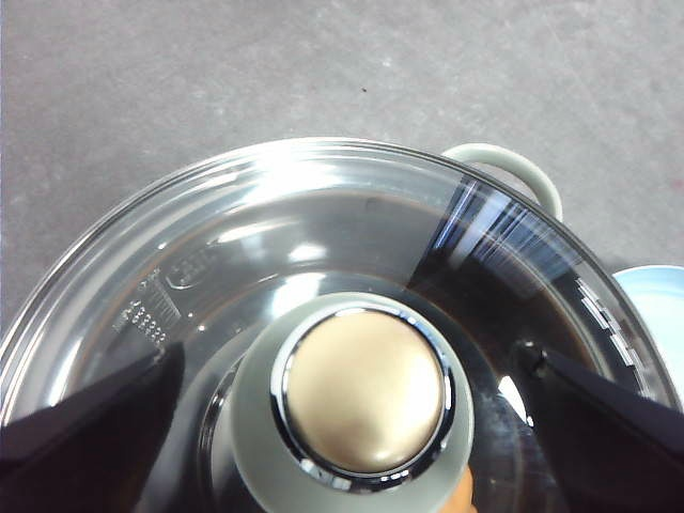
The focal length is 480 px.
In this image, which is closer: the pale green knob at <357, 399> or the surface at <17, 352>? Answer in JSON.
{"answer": "pale green knob at <357, 399>"}
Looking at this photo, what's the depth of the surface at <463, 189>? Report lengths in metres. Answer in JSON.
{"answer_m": 0.228}
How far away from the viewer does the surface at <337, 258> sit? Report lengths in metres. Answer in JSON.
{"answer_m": 0.247}
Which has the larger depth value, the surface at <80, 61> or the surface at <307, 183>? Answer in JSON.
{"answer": "surface at <80, 61>"}
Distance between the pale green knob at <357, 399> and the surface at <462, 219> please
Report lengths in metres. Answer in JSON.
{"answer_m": 0.133}
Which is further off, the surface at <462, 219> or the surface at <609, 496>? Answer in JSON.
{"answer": "surface at <462, 219>"}
